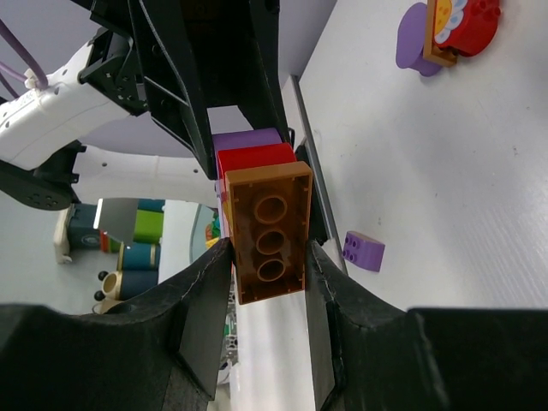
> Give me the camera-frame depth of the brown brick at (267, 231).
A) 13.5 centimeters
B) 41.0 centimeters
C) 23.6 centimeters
A) 13.5 centimeters
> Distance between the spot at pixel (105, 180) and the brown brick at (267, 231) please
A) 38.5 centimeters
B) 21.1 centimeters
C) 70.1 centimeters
A) 38.5 centimeters
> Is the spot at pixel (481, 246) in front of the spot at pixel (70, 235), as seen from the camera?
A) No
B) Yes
B) Yes
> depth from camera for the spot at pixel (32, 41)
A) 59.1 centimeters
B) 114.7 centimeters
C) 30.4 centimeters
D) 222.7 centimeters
A) 59.1 centimeters
